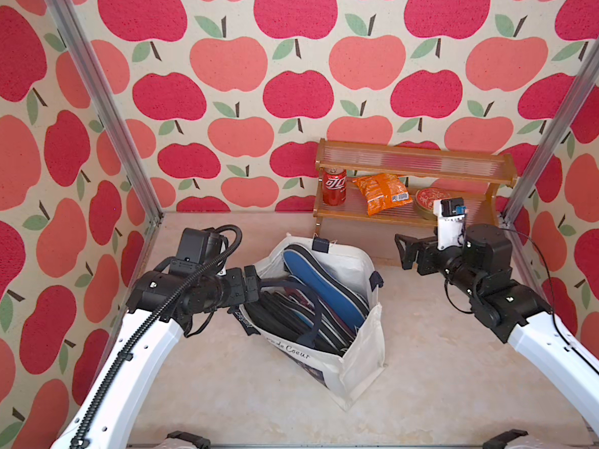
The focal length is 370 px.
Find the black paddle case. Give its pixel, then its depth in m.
(283, 318), 0.789 m
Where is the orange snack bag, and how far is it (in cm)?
(382, 192), 100.6 cm
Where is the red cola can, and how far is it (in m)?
(334, 179), 0.960 m
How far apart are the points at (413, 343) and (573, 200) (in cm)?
57.6
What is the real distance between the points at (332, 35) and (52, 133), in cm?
65.2
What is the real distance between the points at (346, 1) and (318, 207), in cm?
47.9
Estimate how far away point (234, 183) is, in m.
1.18
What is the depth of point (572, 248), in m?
0.96
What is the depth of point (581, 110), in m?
0.95
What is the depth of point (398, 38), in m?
0.88
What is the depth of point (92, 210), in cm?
91.6
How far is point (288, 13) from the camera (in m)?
0.83
